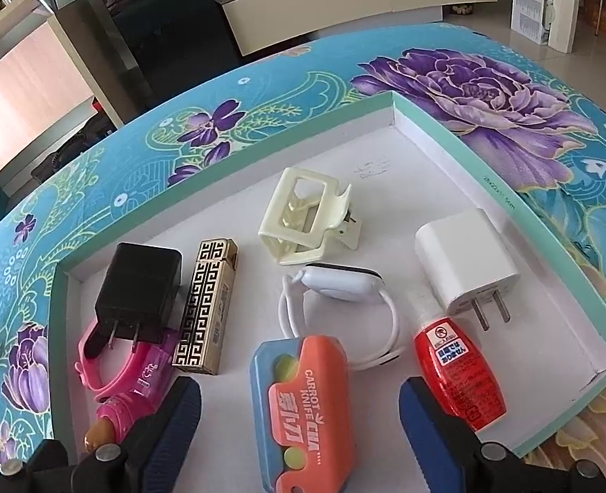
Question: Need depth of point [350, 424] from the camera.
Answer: Approximately 124mm.

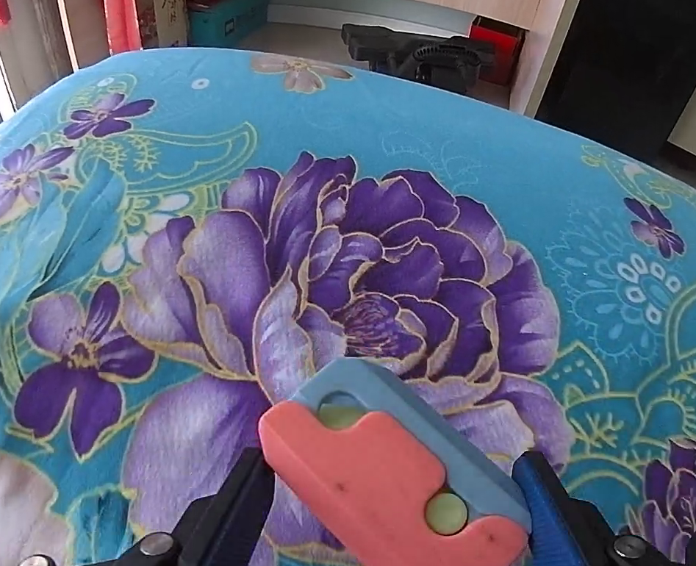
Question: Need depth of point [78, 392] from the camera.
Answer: Approximately 151mm.

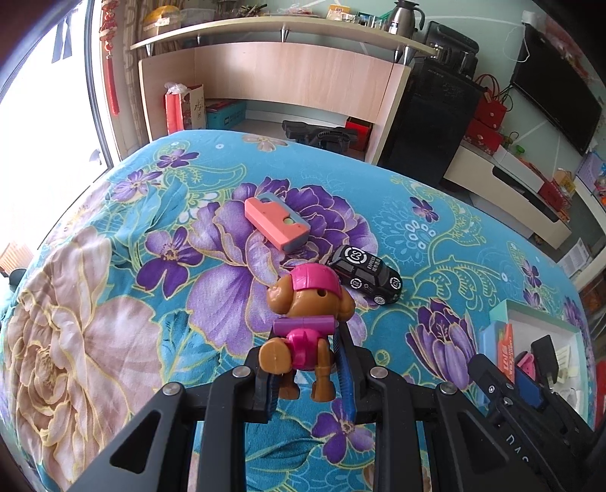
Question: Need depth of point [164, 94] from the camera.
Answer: Approximately 816mm.

